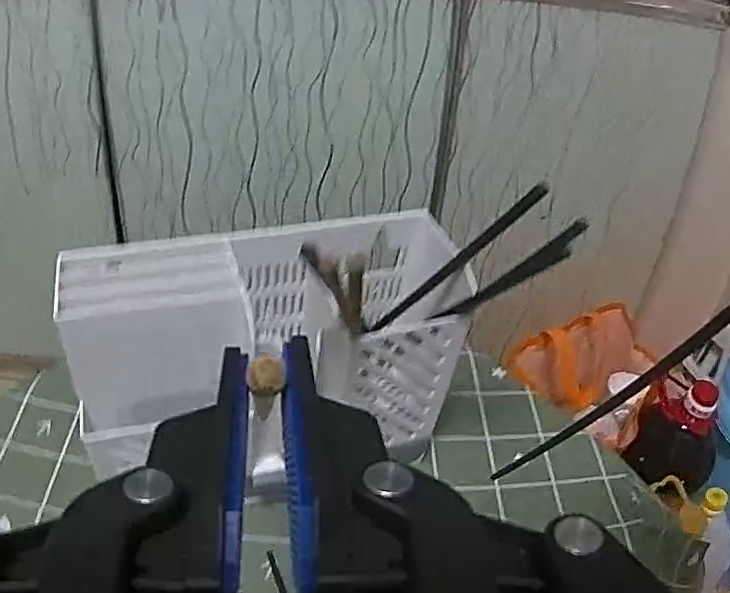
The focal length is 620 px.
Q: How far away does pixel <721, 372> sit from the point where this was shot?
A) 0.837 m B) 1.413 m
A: A)
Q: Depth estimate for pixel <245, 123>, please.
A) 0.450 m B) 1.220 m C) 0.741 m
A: C)
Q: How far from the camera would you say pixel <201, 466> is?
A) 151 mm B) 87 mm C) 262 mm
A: B)
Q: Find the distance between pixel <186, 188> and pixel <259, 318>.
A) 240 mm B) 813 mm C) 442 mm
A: C)
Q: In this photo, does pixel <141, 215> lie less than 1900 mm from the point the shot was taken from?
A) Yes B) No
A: A)
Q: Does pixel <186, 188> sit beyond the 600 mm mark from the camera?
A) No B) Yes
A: B)
